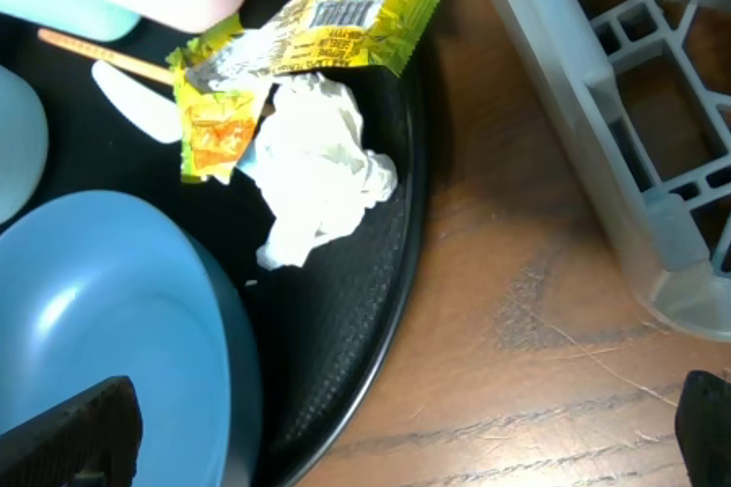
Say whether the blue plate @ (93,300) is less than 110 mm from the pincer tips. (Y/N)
N
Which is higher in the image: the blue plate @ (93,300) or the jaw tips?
the blue plate @ (93,300)
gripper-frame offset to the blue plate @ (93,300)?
left: 169 mm, down: 81 mm, forward: 164 mm
